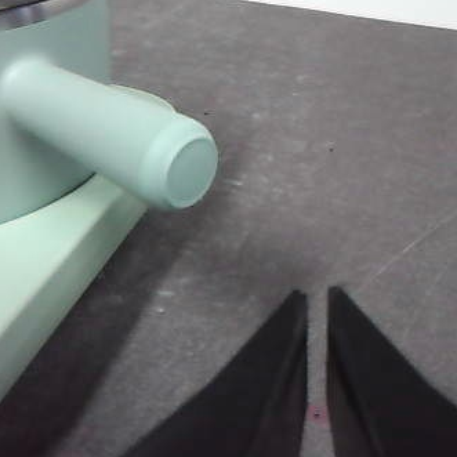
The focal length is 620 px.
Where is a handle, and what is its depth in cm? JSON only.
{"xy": [124, 134], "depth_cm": 20.0}
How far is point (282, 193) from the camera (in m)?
0.39
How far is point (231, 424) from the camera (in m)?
0.08
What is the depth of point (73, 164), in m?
0.27
